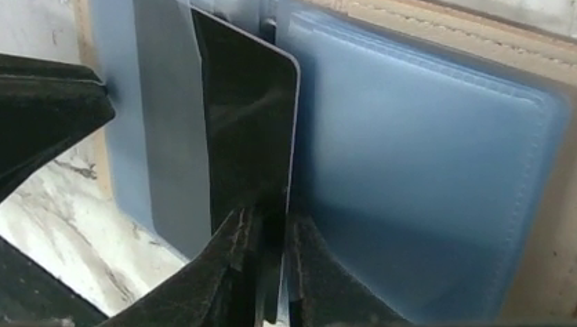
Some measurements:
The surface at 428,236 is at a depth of 12.4 centimeters.
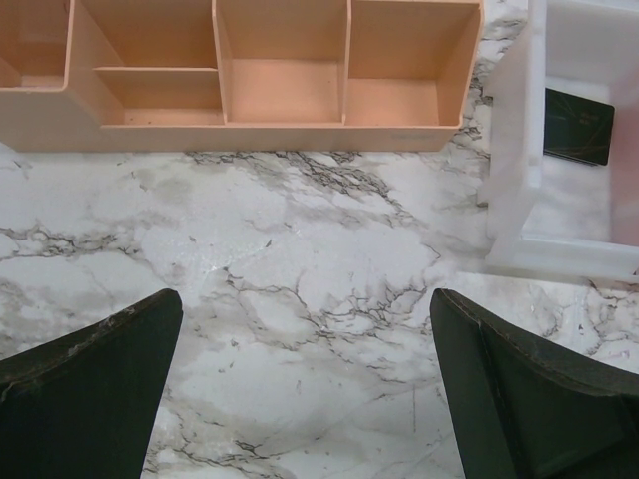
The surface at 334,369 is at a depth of 30.3 centimeters.
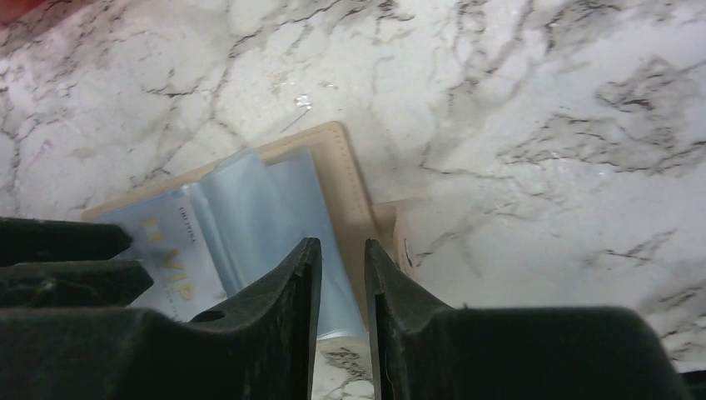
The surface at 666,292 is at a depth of 14.9 centimeters.
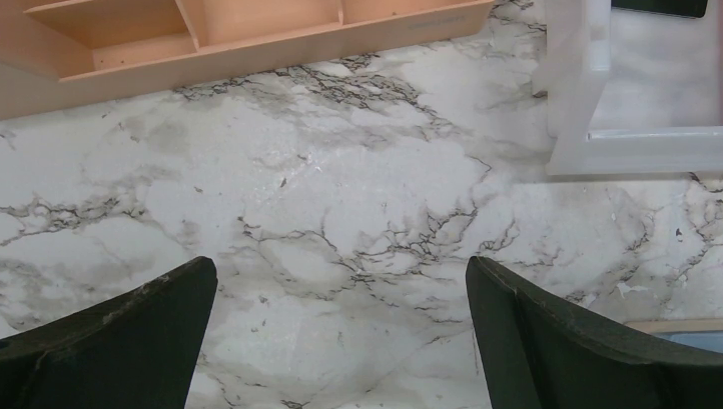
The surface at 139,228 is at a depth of 27.9 centimeters.
